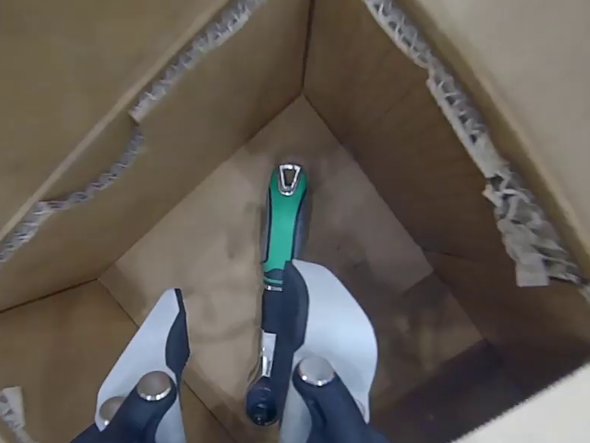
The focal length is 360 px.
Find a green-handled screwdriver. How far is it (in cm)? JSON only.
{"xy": [288, 196], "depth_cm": 25.5}
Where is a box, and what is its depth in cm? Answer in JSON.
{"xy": [39, 104], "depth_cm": 10.7}
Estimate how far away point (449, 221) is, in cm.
18.9
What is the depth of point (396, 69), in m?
0.131
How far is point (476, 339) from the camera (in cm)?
28.4
